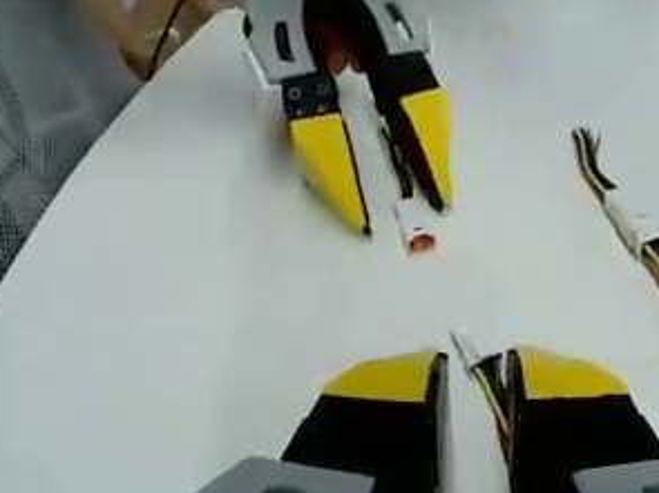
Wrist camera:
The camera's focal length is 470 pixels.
The distance separating the surface at (508, 139) and the surface at (278, 170) is roughly 11.5 cm.
The surface at (278, 170) is more remote from the camera than the surface at (144, 411) by 9.3 cm.
A straight line from the surface at (179, 378) to the surface at (144, 411) would be 1.7 cm long.
The camera sees the surface at (508, 139) at a depth of 21.6 cm.
The surface at (418, 12) sits 20.1 cm from the camera.
